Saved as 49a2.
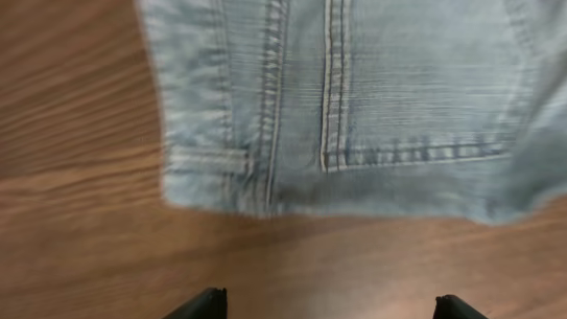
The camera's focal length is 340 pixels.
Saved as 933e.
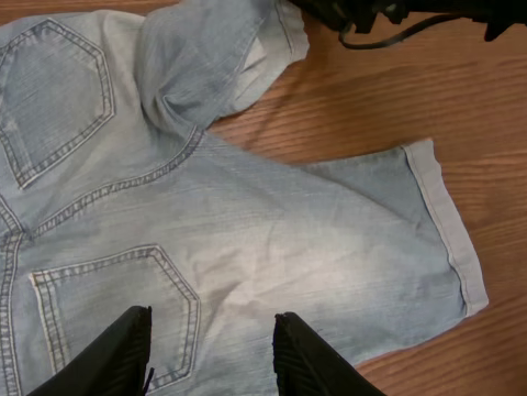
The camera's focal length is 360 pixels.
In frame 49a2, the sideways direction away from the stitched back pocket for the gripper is left.
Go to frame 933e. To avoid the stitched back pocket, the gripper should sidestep right.
